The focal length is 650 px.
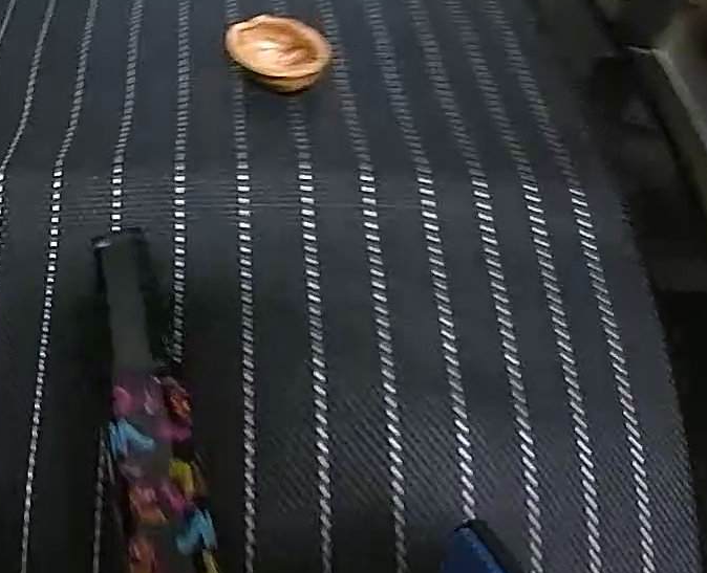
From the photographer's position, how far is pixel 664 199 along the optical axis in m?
0.232

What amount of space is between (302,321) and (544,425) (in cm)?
7.9

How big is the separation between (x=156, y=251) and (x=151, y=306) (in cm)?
2.8

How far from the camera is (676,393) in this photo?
0.196 meters

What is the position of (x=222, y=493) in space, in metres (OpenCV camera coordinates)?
(-0.033, 0.054, 0.160)

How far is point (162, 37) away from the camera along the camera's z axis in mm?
240

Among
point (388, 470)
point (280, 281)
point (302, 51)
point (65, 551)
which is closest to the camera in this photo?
point (65, 551)

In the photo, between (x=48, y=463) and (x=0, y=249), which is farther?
(x=0, y=249)

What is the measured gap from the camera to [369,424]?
0.176m

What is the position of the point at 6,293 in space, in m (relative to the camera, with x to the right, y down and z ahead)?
(-0.104, 0.001, 0.177)

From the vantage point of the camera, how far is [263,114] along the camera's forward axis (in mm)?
224

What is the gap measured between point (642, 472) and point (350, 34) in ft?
0.636

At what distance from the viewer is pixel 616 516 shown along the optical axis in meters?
0.174

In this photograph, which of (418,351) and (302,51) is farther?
(302,51)

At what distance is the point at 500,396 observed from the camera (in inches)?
7.32

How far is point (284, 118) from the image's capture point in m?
0.224

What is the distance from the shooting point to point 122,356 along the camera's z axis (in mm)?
153

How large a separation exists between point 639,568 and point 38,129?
24.8 centimetres

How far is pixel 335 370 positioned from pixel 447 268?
0.166 ft

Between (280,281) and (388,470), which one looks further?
(280,281)

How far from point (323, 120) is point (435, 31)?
7.8cm

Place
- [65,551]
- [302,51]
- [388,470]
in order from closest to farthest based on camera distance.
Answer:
[65,551]
[388,470]
[302,51]

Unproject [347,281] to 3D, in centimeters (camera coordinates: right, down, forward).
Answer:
(-0.2, -0.2, 19.6)
